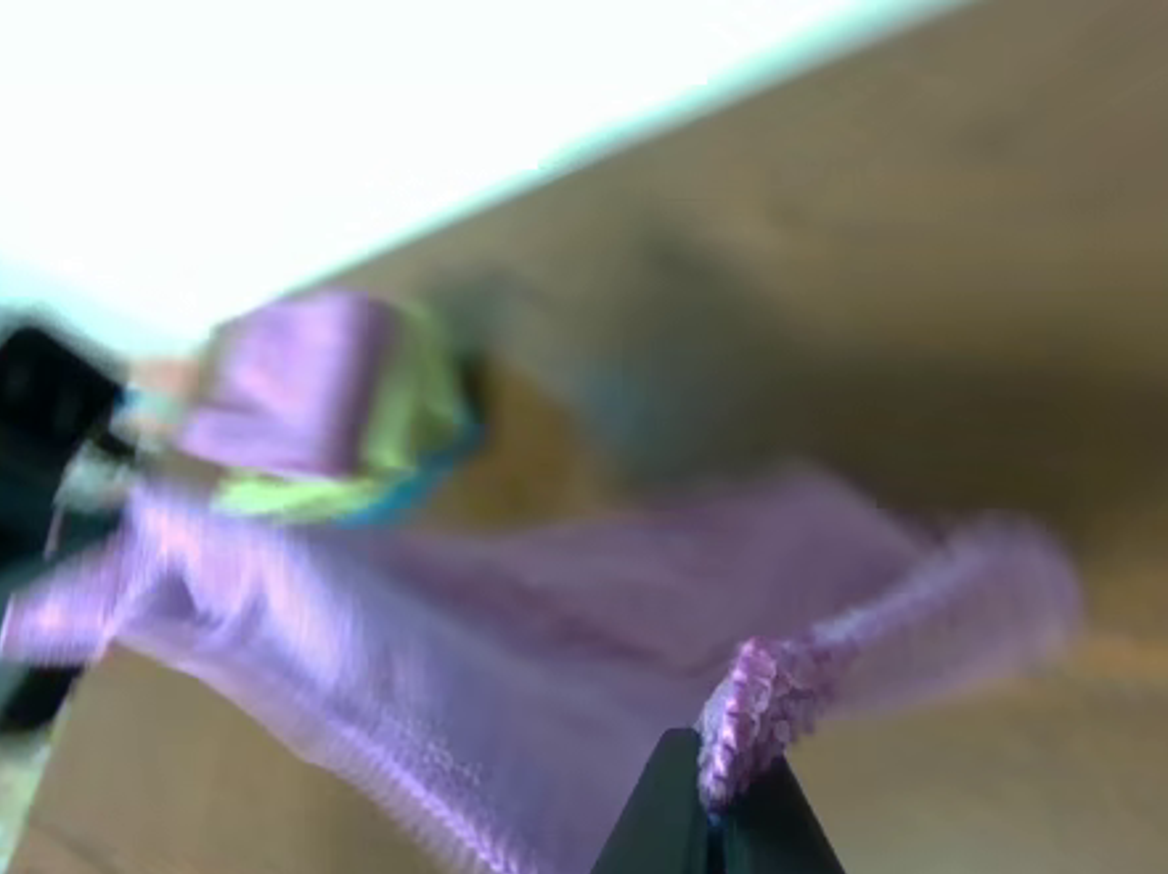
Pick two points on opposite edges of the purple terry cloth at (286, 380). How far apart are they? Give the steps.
Real size ≈ 11.2 cm
Endpoints: (264, 469), (309, 295)
Size in the image = √((309 − 264)² + (469 − 295)²) = 180 px
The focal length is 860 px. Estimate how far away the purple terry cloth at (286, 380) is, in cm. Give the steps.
Depth = focal length × real size / size in the image = 860 × 11.2 / 180 = 53.5 cm
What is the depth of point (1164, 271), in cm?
30.7
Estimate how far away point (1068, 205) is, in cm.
34.1
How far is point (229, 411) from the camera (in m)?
0.551
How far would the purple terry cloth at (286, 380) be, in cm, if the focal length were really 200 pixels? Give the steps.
Depth = focal length × real size / size in the image = 200 × 11.2 / 180 = 12.4 cm
